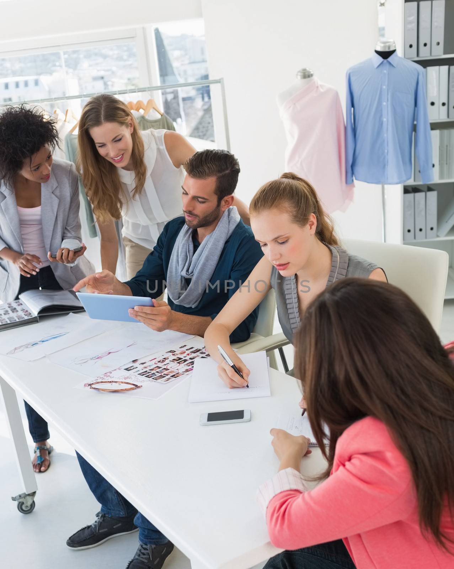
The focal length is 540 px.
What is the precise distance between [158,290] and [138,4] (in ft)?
8.26

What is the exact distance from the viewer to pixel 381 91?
3.09 metres

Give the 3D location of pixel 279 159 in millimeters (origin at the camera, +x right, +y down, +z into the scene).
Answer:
(401, -962, 4137)

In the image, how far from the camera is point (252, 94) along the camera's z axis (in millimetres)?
3973

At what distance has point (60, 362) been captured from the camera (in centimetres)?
160

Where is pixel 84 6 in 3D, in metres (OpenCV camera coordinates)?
(-0.98, -1.92, 3.72)

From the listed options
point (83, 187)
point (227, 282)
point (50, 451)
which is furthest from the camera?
point (83, 187)

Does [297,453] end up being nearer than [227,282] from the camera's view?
Yes

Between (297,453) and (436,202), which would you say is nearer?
(297,453)

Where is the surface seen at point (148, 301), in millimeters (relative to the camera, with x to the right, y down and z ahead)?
(-233, 50, 1590)

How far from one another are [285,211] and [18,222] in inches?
47.3

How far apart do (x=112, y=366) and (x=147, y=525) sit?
46cm

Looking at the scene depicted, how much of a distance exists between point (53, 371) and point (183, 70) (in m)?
3.29

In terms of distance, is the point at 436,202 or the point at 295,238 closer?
the point at 295,238

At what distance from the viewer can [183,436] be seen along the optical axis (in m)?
1.17

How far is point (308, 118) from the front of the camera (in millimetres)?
3186

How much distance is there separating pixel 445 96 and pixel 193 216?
2.24 m

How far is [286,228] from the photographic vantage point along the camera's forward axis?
1.49m

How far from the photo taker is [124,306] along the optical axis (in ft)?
5.34

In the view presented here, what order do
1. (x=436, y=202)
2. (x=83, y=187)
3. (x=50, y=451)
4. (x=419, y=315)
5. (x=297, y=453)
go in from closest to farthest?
(x=419, y=315)
(x=297, y=453)
(x=50, y=451)
(x=83, y=187)
(x=436, y=202)

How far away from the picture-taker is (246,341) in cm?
187

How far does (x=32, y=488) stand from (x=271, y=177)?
9.62ft

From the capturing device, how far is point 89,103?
2.18 metres
